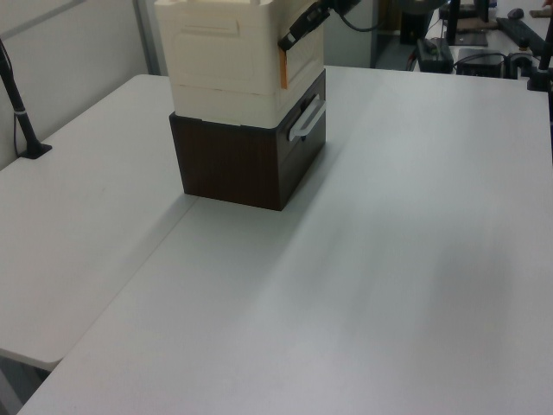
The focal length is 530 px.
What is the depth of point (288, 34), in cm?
100.7
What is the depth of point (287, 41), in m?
1.015
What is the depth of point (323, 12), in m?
0.952
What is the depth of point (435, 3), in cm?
81.0
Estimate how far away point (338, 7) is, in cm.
94.6
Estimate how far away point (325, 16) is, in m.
0.975
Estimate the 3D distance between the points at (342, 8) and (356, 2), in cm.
2.7
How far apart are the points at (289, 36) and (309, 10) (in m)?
0.067
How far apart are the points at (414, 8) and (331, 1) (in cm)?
17.5
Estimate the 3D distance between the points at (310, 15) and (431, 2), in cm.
22.6
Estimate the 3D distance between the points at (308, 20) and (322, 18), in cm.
4.7
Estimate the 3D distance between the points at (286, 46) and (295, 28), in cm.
5.0
